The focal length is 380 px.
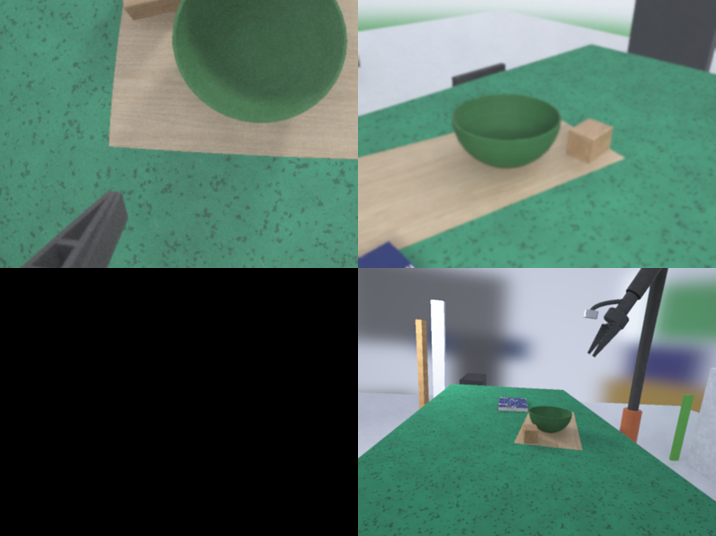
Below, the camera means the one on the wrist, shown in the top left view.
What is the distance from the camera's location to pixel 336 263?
357 mm

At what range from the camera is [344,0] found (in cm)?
36.1

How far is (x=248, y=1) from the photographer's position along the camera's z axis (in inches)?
14.21

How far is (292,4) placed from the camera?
347mm

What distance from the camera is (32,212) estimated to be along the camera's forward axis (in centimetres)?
40.6

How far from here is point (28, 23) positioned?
0.412 m

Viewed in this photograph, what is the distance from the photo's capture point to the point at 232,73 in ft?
1.218
